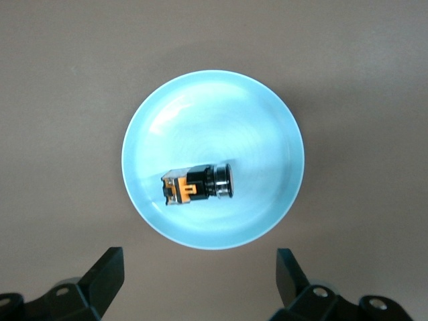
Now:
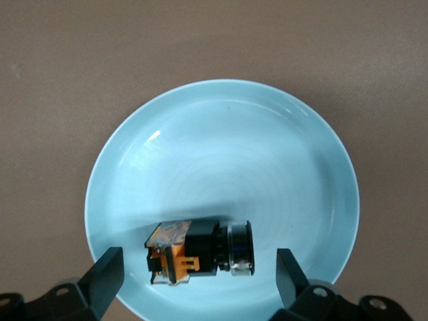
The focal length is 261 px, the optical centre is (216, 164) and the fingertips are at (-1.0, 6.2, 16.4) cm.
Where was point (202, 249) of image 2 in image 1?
[197, 179]
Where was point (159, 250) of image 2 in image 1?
[170, 182]
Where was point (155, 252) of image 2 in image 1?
[167, 184]
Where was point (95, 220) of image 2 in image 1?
[128, 168]
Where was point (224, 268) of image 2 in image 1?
[212, 193]
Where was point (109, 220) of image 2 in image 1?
[137, 168]
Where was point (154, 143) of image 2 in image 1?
[165, 115]
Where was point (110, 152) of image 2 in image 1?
[136, 122]
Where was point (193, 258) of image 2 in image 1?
[192, 185]
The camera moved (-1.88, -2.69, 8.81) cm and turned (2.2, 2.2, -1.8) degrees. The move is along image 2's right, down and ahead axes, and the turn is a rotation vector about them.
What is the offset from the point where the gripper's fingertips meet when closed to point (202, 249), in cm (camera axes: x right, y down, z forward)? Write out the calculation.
Match in image 1: (197, 179)
Lens distortion: small
Without the rotation = (197, 179) rotated by (-2.2, -2.2, 1.8) degrees = (186, 188)
Shift in y = 188 - 249 = -61 px
Pixels from centre = 188 - 164 = 24 px
Depth = (focal length · move down - pixels from centre · move ahead) / shift = (261 · (-2.69) - 24 · 8.81) / (-61) = (-702.09 - 211.44) / (-61) = -913.53 / (-61) = 15.0 cm
Right of the camera = (x - centre x) · depth / focal length = (202 - 216) · 15.0 / 261 = -0.8 cm
Down from the camera = (y - centre y) · depth / focal length = (249 - 164) · 15.0 / 261 = 4.9 cm
Offset = (right, down, depth) - fingertips = (-0.8, 4.9, 15.0) - (-1.0, 6.2, 16.4) = (0.2, -1.3, -1.4) cm
Between the fingers? maybe
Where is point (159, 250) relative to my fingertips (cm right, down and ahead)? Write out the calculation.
Match in image 1: (170, 182)
Lens distortion: small
Without the rotation = (170, 182) rotated by (-2.2, -2.2, 1.8) degrees = (159, 191)
Shift in y = 191 - 250 = -59 px
Pixels from centre = 191 - 164 = 27 px
Depth = (focal length · move down - pixels from centre · move ahead) / shift = (261 · (-2.69) - 27 · 8.81) / (-59) = (-702.09 - 237.87) / (-59) = -939.96 / (-59) = 15.9 cm
Right of the camera = (x - centre x) · depth / focal length = (159 - 216) · 15.9 / 261 = -3.5 cm
Down from the camera = (y - centre y) · depth / focal length = (250 - 164) · 15.9 / 261 = 5.2 cm
Offset = (right, down, depth) - fingertips = (-3.5, 5.2, 15.9) - (-1.0, 6.2, 16.4) = (-2.5, -1.0, -0.5) cm
Between the fingers? maybe
